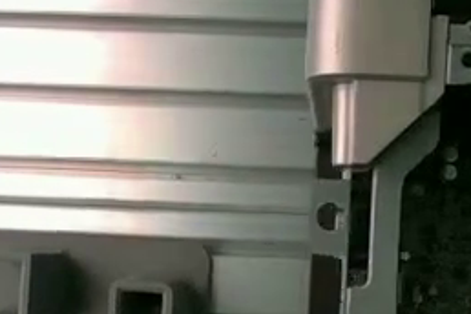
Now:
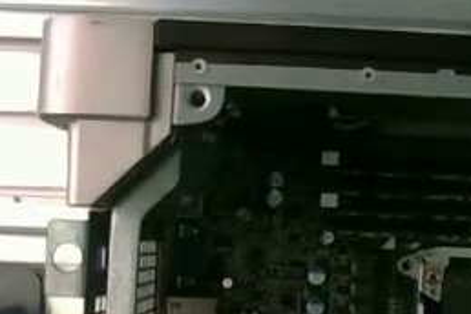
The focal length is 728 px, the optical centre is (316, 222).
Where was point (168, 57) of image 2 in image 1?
[443, 19]
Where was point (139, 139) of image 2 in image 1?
[416, 99]
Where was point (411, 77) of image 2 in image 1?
out of view
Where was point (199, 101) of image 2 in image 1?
out of view
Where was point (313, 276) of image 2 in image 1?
out of view
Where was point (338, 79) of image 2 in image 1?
out of view
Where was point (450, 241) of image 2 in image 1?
out of view
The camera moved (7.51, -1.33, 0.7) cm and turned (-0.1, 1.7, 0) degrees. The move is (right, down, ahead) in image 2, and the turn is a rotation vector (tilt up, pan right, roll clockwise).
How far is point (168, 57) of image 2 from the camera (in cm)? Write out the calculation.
In image 1: (443, 19)
Lens distortion: small
With the camera's turn undone = (443, 19) rotated by (0.1, -1.7, 0) degrees = (421, 19)
Shift in x = 421 - 168 = 253 px
Pixels from centre = 421 - 316 = 105 px
Depth = (focal length · move right - pixels from centre · move ahead) / shift = (728 · 7.51 - 105 · 0.7) / 253 = (5467.28 - 73.5) / 253 = 5393.78 / 253 = 21.3 cm
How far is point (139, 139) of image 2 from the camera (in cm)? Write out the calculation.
In image 1: (416, 99)
Lens distortion: small
With the camera's turn undone = (416, 99) rotated by (0.1, -1.7, 0) degrees = (394, 98)
Shift in x = 394 - 139 = 255 px
Pixels from centre = 394 - 316 = 78 px
Depth = (focal length · move right - pixels from centre · move ahead) / shift = (728 · 7.51 - 78 · 0.7) / 255 = (5467.28 - 54.6) / 255 = 5412.68 / 255 = 21.2 cm
